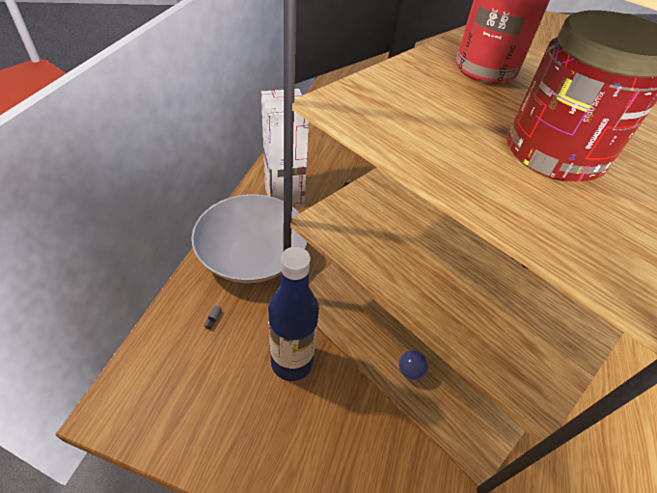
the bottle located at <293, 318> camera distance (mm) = 483
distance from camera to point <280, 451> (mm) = 536
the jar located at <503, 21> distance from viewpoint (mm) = 421
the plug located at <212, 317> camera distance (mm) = 635
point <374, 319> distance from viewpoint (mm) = 662
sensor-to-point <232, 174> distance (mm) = 1475
